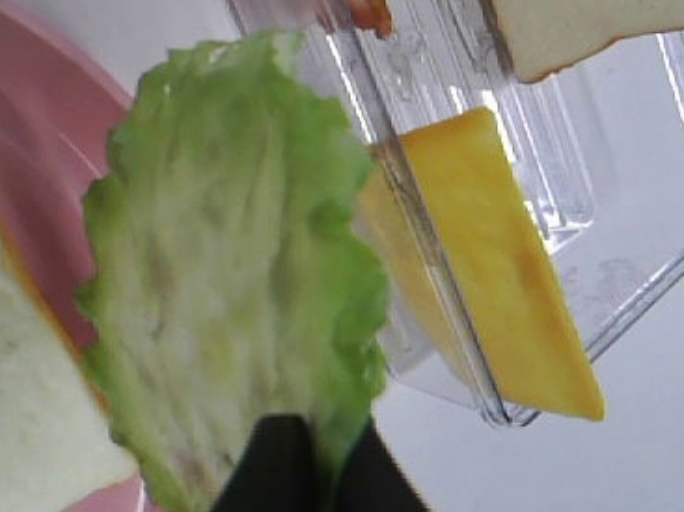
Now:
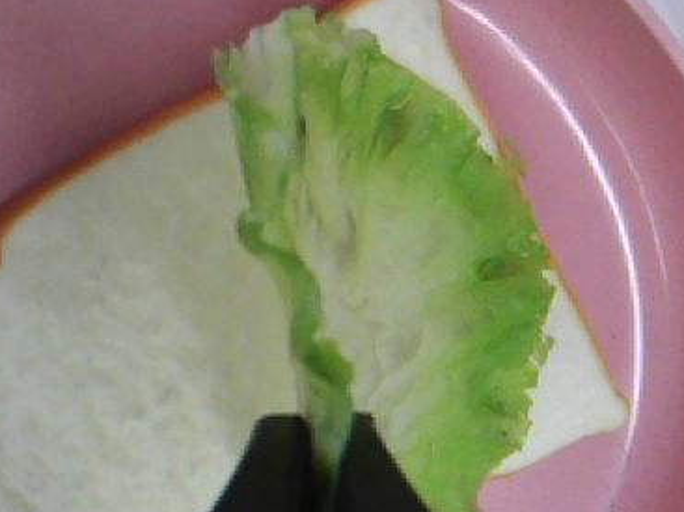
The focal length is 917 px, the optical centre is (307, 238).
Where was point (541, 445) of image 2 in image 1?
[47, 506]
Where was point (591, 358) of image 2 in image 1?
[98, 416]
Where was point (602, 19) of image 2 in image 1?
[92, 103]
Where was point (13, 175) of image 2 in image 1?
out of view
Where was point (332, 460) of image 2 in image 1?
on the gripper
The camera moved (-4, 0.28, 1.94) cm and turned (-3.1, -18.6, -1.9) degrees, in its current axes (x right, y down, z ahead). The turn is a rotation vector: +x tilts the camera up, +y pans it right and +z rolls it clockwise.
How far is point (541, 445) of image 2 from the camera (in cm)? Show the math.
Match in image 1: (47, 506)
Lens distortion: small
Without the rotation = (47, 506) rotated by (3.1, 18.6, 1.9) degrees = (345, 440)
Disparity in x = 345 - 541 = -196 px
Pixels from centre = 345 - 307 = 38 px
Depth = (focal length · move right - pixels from centre · move ahead) / disparity = (917 · (-4) - 38 · 1.94) / (-196) = (-3668 - 73.72) / (-196) = -3741.72 / (-196) = 19.1 cm
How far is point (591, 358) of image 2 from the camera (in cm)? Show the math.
Match in image 1: (98, 416)
Lens distortion: small
Without the rotation = (98, 416) rotated by (3.1, 18.6, 1.9) degrees = (395, 360)
Disparity in x = 395 - 591 = -196 px
Pixels from centre = 395 - 307 = 88 px
Depth = (focal length · move right - pixels from centre · move ahead) / disparity = (917 · (-4) - 88 · 1.94) / (-196) = (-3668 - 170.72) / (-196) = -3838.72 / (-196) = 19.6 cm
